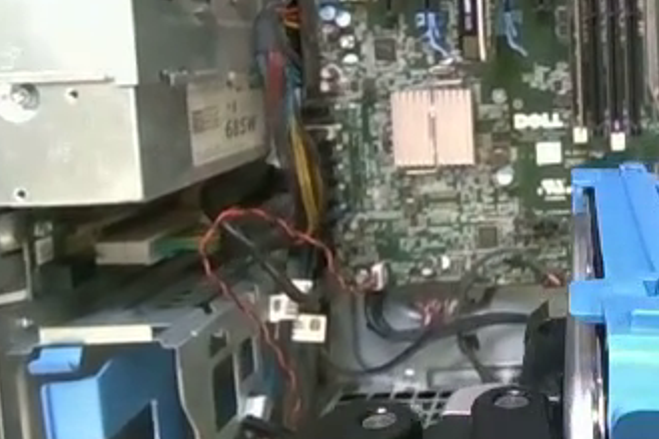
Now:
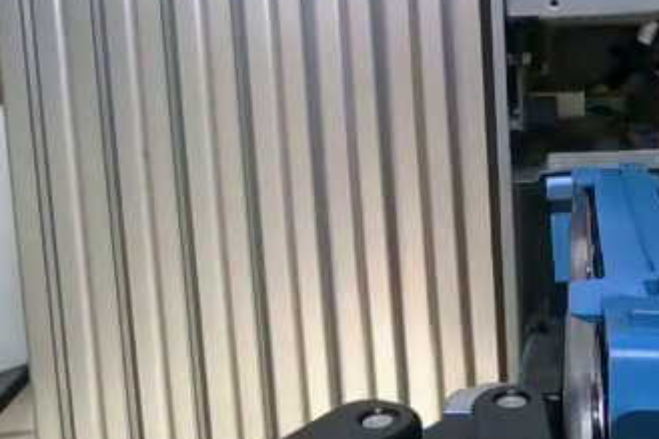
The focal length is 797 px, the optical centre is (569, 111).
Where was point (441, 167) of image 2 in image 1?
hidden
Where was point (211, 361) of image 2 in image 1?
out of view
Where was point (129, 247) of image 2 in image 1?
out of view
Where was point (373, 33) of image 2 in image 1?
hidden
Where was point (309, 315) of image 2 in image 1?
out of view
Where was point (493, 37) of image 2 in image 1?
out of view
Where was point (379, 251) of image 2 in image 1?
hidden
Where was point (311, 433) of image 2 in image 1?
on the gripper
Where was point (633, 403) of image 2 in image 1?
moved
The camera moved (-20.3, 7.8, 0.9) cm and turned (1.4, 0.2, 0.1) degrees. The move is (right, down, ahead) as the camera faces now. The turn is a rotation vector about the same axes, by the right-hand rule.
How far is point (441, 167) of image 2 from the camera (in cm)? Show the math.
In image 1: hidden, so can't triangulate
Estimated depth ≈ 47.1 cm
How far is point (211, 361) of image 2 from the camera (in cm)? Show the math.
In image 1: out of view, so can't triangulate
Estimated depth ≈ 47.2 cm
